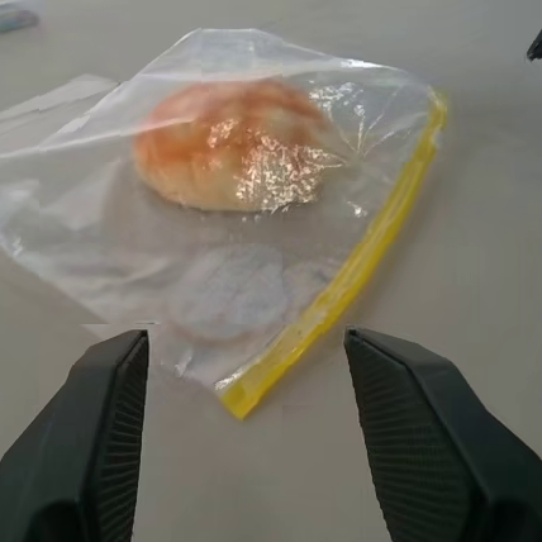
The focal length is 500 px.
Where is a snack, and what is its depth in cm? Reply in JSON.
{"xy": [222, 146], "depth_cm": 23.3}
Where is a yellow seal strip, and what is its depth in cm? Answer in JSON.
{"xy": [245, 393], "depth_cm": 16.0}
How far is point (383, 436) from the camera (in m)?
0.084
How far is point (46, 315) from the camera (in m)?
0.185
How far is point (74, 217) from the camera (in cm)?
22.6
